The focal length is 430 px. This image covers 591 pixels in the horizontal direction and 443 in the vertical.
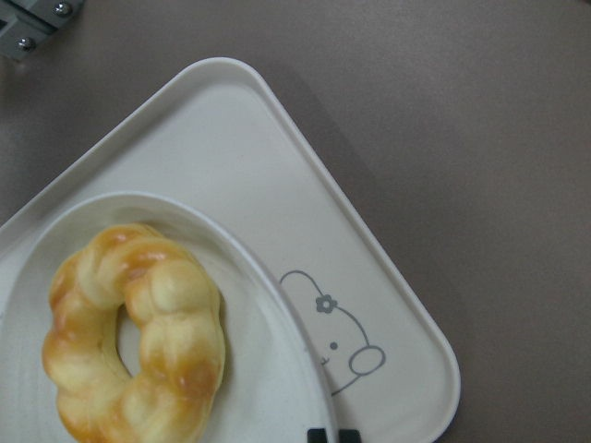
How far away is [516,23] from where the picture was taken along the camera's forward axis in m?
0.202

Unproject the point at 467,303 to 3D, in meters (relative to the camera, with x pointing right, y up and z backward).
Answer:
(0.081, -0.039, -0.202)

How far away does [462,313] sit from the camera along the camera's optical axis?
202 mm

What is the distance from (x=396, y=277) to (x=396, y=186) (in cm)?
4.5

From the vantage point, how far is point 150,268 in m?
0.193

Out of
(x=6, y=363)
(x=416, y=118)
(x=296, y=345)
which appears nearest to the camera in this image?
(x=296, y=345)

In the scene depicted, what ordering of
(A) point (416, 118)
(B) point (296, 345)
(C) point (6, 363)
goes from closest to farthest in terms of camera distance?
(B) point (296, 345)
(A) point (416, 118)
(C) point (6, 363)

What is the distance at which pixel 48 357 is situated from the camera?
0.674 ft

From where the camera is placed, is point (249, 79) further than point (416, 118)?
Yes

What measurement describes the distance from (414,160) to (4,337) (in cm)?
24.0

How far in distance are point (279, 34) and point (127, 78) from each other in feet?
0.324

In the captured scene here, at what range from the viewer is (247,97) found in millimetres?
237

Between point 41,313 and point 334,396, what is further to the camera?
point 41,313

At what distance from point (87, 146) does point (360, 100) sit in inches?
6.76

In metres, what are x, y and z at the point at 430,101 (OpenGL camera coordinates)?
(0.066, 0.058, -0.211)

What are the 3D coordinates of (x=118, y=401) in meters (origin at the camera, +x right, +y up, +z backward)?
(-0.080, -0.081, -0.190)

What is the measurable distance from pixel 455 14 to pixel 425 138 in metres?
0.063

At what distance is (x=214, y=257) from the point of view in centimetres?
21.0

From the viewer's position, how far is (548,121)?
19.6 cm

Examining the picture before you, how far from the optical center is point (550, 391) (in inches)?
7.51

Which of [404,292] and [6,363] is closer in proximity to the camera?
[404,292]

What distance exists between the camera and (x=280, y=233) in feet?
0.747

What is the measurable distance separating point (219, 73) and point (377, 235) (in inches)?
4.97
